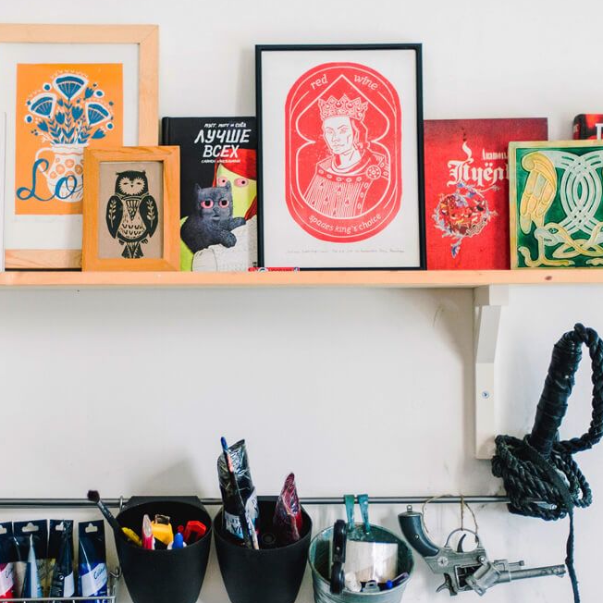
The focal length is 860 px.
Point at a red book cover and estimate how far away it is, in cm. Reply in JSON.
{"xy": [471, 190], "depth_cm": 106.8}
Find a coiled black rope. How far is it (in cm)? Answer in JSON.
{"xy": [550, 457], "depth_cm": 104.9}
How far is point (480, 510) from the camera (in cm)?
109.9
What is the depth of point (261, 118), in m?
1.072
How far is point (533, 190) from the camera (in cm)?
105.0
